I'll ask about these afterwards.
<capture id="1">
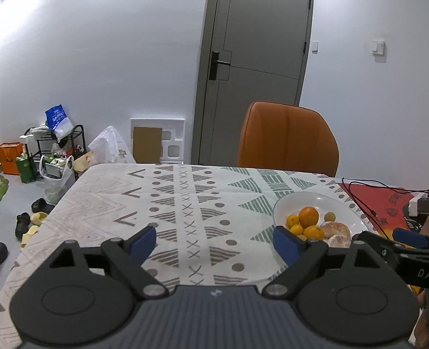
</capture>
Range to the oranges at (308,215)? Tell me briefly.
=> 1.1 feet.
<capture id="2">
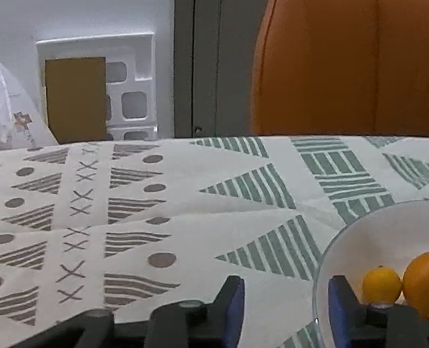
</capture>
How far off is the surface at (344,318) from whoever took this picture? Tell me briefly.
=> Somewhere near 0.3 feet.
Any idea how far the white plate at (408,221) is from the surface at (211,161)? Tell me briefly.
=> Somewhere around 0.6 feet.
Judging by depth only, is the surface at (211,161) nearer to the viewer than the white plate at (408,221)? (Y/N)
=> N
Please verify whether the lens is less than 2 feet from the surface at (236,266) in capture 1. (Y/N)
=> Y
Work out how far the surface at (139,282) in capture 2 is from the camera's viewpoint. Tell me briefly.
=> Close to 0.9 feet.
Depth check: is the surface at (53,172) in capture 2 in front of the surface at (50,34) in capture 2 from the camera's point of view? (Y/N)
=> Y
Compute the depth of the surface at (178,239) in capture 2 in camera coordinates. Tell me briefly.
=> Roughly 1.0 feet.
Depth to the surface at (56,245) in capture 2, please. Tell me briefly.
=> Roughly 1.0 feet from the viewpoint.
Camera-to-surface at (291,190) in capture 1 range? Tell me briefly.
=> That's 1.6 feet.
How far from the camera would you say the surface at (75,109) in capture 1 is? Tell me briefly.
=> It's roughly 4.8 feet from the lens.
